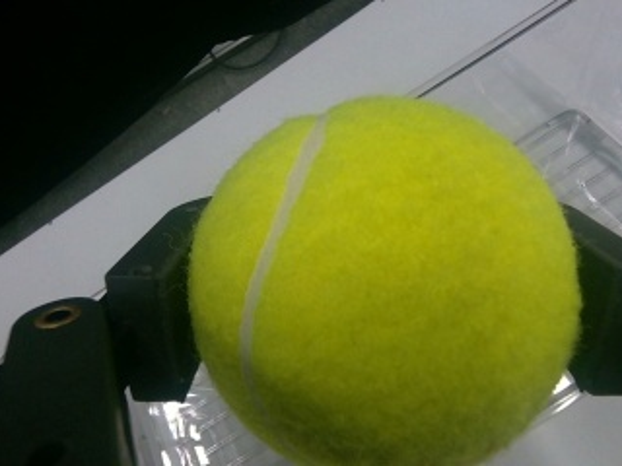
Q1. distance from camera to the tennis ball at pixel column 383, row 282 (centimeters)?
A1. 5.7 cm.

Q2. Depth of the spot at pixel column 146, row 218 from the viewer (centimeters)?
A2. 25.4 cm.

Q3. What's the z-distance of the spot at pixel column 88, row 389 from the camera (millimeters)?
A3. 58 mm.

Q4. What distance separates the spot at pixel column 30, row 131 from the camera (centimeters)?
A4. 107.9 cm.

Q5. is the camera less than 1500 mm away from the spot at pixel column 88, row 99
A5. Yes.

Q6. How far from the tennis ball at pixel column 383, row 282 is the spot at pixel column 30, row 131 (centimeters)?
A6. 126.6 cm.

